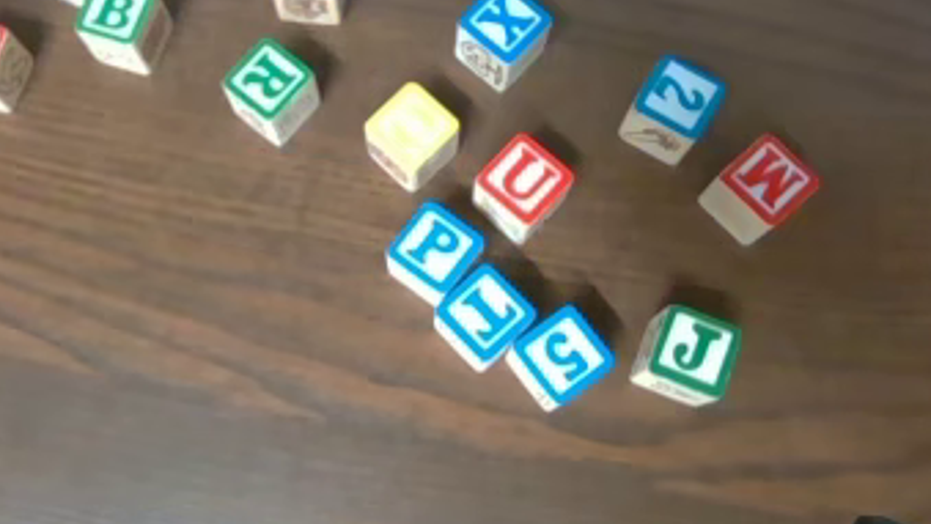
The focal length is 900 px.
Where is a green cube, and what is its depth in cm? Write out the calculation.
Location: (687, 352)
Edges: (642, 339), (732, 373)
Size in pixels = √((732 − 642)² + (373 − 339)²) = 96 px
Real size ≈ 3.6 cm
Depth = focal length × real size / size in pixels = 900 × 3.6 / 96 = 33.8 cm
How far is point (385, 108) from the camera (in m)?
0.379
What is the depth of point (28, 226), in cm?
41.1
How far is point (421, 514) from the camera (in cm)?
37.1
